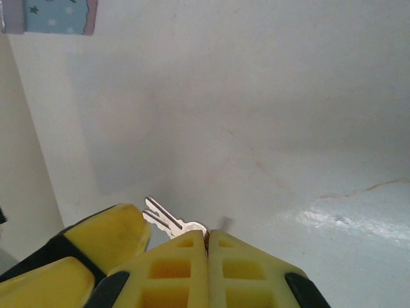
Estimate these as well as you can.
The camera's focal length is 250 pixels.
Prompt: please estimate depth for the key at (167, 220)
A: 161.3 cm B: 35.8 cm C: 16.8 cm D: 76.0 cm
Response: C

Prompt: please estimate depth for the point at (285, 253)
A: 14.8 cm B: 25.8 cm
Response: A

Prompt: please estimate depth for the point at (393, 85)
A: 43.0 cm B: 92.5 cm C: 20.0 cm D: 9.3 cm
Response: D

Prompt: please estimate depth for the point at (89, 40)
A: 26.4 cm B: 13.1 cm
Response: A

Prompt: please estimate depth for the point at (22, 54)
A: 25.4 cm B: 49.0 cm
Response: B

